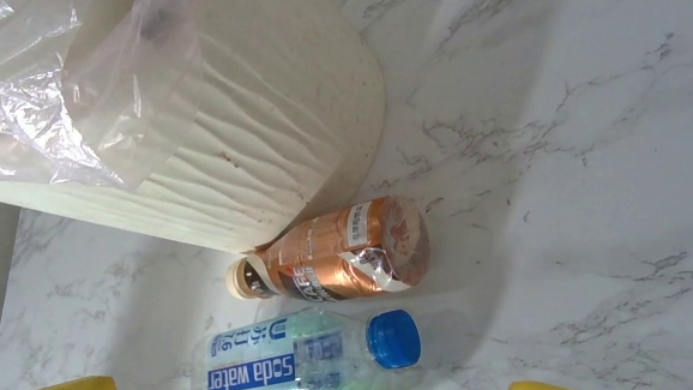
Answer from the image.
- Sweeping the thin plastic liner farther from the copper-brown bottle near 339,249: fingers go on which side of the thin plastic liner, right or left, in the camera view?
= right
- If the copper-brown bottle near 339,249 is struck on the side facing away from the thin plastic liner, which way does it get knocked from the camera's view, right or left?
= left
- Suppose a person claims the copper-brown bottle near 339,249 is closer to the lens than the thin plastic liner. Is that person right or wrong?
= wrong
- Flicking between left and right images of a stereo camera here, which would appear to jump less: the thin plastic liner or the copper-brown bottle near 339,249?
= the copper-brown bottle
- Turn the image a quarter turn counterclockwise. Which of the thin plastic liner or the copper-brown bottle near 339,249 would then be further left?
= the thin plastic liner
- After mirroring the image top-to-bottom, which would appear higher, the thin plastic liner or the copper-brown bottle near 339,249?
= the copper-brown bottle
